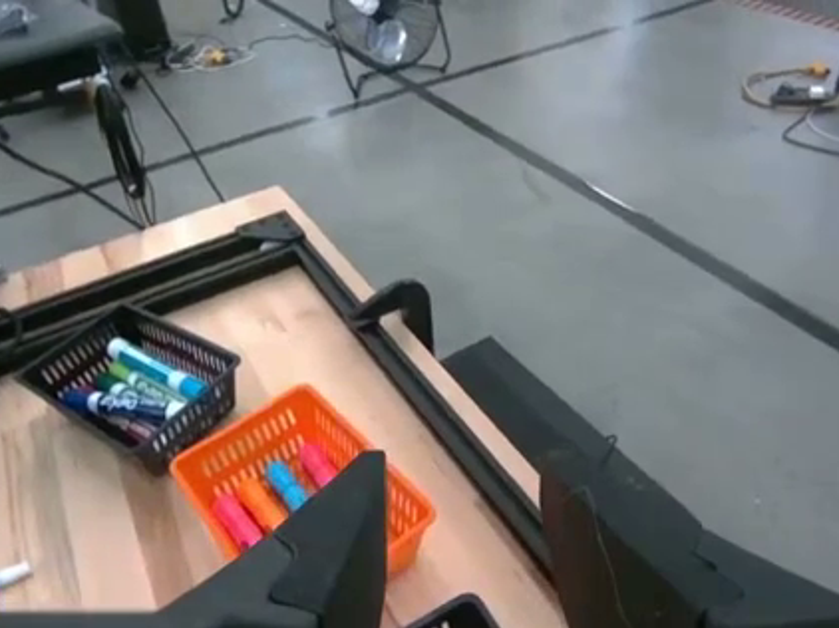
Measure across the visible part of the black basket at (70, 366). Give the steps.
Actual size ≈ 10.7 cm
Opposite edges: (98, 434), (169, 324)
Size in the image = √((169 - 98)² + (434 - 324)²) = 131 px
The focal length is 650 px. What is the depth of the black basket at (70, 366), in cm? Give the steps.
Depth = focal length · actual size / size in the image = 650 · 10.7 / 131 = 53.1 cm
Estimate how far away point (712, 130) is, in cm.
263.3
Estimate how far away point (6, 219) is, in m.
2.58
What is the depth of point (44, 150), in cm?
296.7
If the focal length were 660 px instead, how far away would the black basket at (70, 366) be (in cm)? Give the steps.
Depth = focal length · actual size / size in the image = 660 · 10.7 / 131 = 53.9 cm
